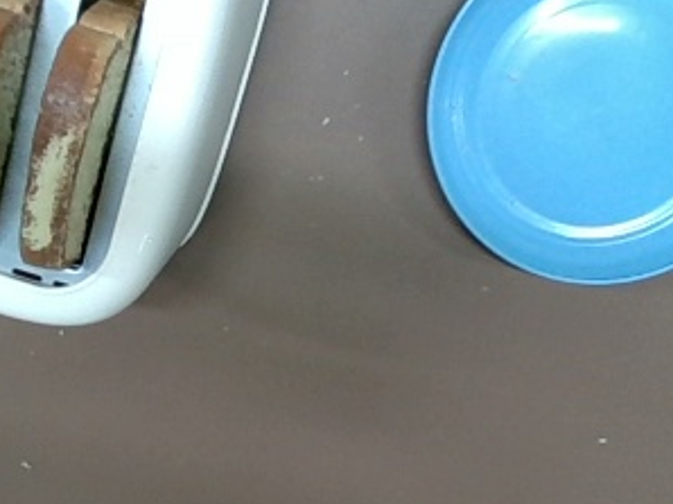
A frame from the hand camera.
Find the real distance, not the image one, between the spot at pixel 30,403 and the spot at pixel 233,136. 22.4 cm
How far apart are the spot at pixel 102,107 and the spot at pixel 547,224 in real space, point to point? 29.2 cm
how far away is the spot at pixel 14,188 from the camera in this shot 35.7 cm
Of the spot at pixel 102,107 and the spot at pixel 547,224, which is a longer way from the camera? the spot at pixel 547,224
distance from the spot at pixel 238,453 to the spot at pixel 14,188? 27.6 cm
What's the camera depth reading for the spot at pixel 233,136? 51.8 cm
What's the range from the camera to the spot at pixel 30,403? 56.2 cm
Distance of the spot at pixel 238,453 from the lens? 57.2 cm
